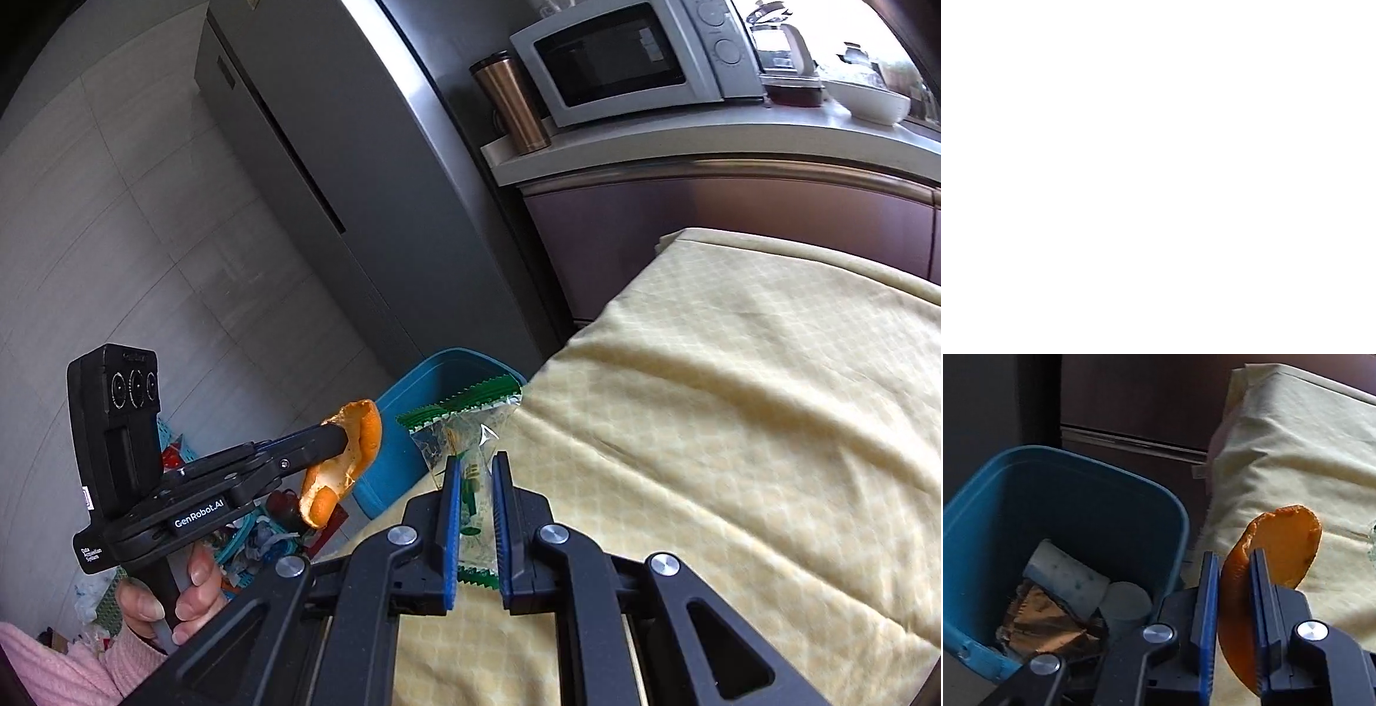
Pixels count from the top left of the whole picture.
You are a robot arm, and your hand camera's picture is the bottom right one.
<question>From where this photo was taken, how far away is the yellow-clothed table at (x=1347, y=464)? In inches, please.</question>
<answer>I'd estimate 10.7 inches.</answer>
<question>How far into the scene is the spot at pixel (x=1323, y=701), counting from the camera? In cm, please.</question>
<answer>I'd estimate 6.2 centimeters.</answer>
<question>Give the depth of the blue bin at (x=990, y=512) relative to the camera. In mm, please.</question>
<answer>311 millimeters from the camera.</answer>
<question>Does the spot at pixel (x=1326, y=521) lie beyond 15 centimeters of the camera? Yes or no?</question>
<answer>yes</answer>
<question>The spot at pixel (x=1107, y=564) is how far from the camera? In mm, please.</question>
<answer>371 millimeters or so.</answer>
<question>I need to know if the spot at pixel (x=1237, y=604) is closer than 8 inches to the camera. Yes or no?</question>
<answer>yes</answer>
